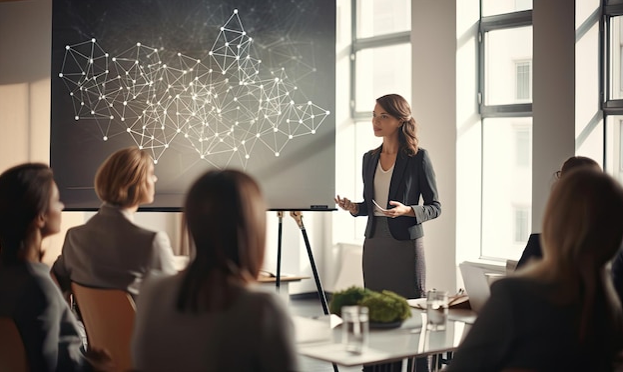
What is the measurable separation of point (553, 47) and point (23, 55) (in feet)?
14.5

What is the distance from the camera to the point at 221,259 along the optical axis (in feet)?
6.02

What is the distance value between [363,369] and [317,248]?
4.58 m

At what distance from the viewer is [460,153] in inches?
252

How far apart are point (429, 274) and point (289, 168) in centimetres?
226

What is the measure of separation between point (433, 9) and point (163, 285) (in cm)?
502

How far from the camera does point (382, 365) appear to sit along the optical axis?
365 cm

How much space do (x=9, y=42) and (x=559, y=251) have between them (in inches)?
244

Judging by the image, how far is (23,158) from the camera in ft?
23.0

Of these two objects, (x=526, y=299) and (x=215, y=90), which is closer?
(x=526, y=299)

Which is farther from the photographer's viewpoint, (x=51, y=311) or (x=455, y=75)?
(x=455, y=75)

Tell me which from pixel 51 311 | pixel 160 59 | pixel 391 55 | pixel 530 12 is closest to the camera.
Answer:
pixel 51 311

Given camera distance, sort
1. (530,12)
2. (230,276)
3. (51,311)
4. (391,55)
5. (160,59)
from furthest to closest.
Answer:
(391,55), (530,12), (160,59), (51,311), (230,276)

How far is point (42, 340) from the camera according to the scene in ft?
8.16

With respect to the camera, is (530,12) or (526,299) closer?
(526,299)

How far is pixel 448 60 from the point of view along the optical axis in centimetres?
635

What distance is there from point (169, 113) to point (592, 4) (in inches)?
114

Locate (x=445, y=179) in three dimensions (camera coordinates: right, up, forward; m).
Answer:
(1.07, 0.05, 6.44)

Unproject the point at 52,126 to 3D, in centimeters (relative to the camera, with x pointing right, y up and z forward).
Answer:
(-157, 36, 490)

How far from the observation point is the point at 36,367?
2.49 meters

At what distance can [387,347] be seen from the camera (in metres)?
2.62

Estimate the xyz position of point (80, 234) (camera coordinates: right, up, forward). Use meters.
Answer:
(-0.86, -0.18, 3.02)

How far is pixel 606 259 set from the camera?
2014 millimetres
